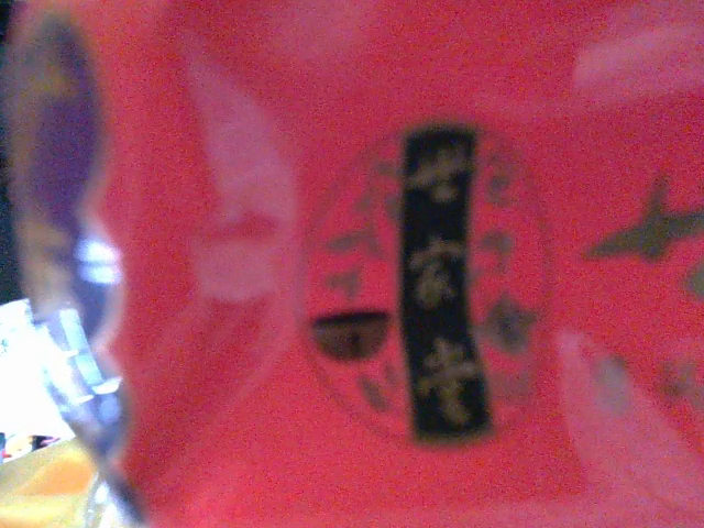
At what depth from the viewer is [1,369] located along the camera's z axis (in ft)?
1.962
